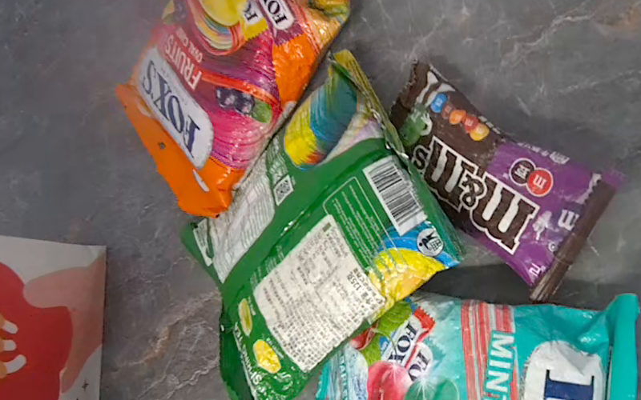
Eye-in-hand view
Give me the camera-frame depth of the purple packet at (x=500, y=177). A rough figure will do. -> approximately 230 mm
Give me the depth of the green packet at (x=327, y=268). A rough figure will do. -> approximately 252 mm
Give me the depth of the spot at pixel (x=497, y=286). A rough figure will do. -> approximately 247 mm
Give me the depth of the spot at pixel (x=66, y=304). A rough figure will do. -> approximately 359 mm
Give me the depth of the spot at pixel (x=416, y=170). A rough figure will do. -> approximately 242 mm
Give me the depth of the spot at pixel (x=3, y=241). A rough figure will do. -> approximately 338 mm
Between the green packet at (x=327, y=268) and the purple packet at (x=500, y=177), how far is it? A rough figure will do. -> approximately 88 mm
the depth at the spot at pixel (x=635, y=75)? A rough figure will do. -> approximately 226 mm
